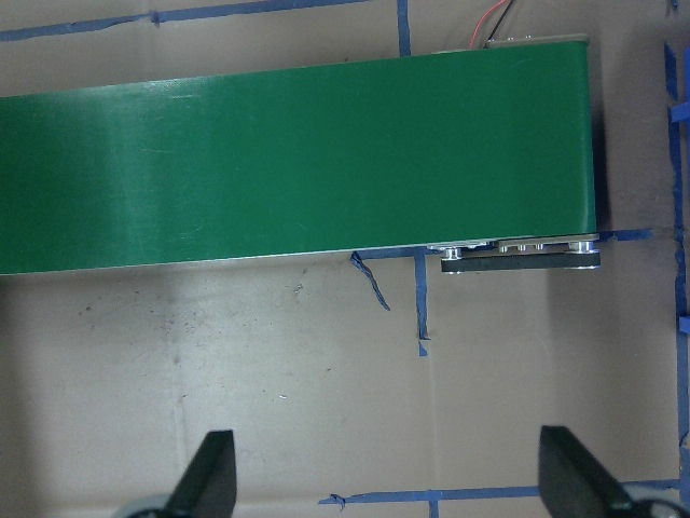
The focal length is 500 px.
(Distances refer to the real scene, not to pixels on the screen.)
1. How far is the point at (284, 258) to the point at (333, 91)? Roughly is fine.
0.16 m
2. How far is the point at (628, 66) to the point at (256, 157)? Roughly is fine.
0.34 m
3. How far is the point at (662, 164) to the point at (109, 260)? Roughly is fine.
0.50 m
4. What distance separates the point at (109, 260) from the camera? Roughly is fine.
0.42 m
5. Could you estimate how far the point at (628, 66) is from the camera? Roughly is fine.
0.45 m
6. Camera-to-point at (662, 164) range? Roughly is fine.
0.46 m
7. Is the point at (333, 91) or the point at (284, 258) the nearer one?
the point at (333, 91)
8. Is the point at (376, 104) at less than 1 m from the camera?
yes
